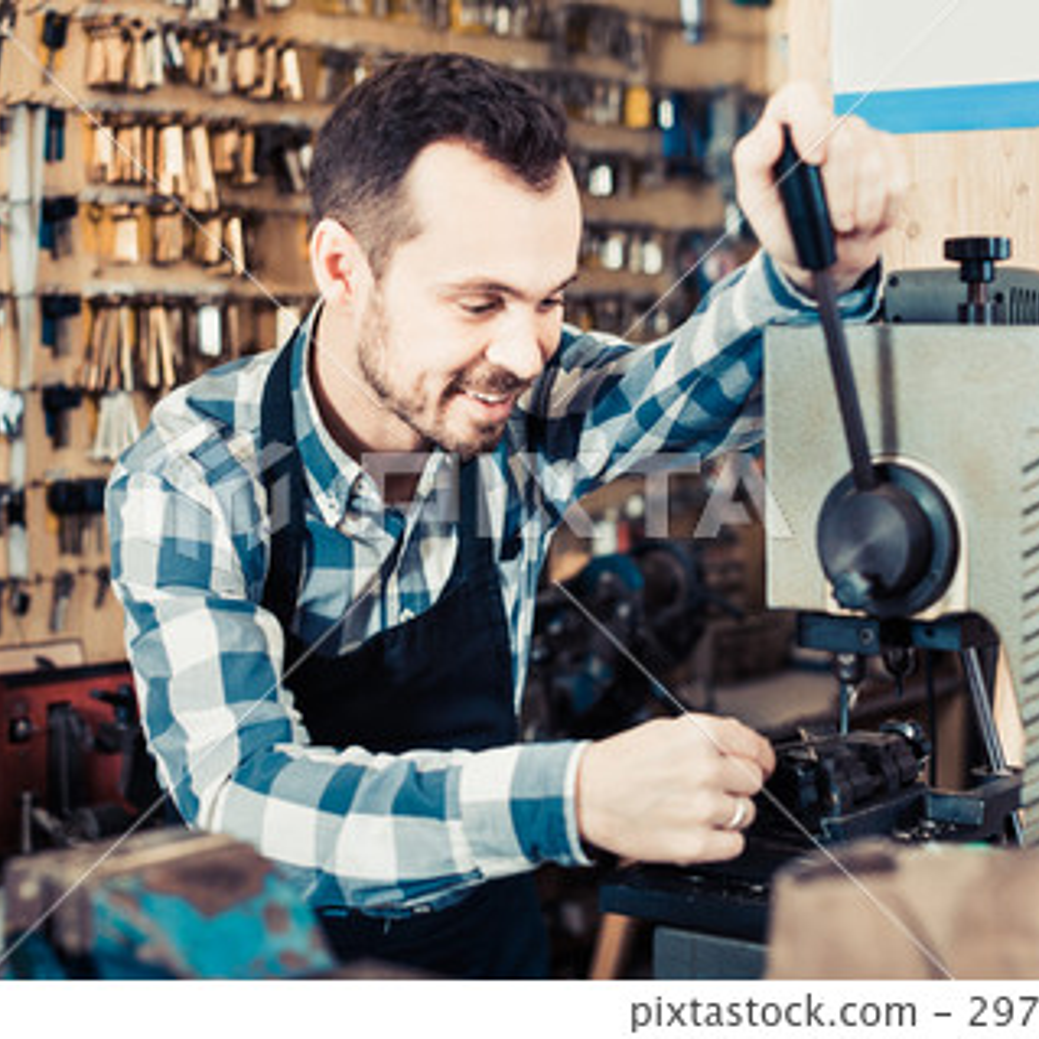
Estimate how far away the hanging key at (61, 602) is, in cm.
417.2
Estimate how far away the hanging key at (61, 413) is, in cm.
413.3
